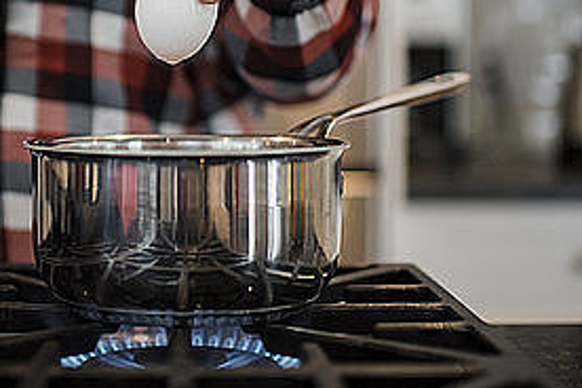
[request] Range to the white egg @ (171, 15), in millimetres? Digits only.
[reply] 1012
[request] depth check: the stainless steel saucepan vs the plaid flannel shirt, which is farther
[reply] plaid flannel shirt
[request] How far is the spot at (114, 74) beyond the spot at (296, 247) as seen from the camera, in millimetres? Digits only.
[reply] 370
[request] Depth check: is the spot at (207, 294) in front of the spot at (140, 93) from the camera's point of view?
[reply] Yes
